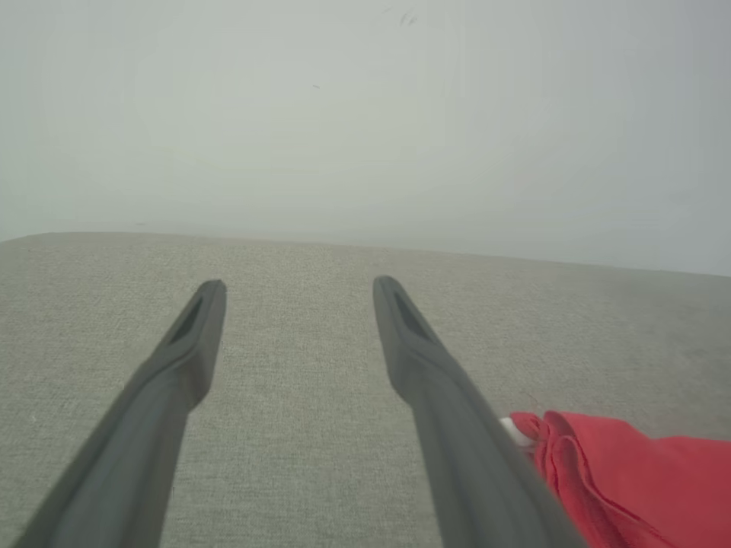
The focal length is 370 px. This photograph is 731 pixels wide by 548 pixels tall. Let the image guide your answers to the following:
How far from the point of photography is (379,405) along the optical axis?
0.254 m

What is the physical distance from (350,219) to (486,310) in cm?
31.3

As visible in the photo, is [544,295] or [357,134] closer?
[544,295]

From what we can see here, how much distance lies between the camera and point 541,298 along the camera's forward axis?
15.96 inches

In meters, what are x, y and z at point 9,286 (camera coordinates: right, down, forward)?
(-0.320, 0.012, 0.296)

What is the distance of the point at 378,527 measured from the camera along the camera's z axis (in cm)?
19.1

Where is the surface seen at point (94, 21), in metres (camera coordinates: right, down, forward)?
(-0.348, -0.327, 0.424)

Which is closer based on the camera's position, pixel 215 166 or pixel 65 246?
pixel 65 246

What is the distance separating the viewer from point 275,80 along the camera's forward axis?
1.627ft

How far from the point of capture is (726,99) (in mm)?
603

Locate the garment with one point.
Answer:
[668, 473]

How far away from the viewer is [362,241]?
0.646m

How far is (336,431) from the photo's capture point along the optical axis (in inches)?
9.10

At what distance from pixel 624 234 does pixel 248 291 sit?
683mm

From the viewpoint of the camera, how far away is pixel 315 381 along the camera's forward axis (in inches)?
10.27

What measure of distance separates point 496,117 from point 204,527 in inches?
23.31

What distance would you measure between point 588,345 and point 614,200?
0.434 meters

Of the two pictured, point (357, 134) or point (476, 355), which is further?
point (357, 134)
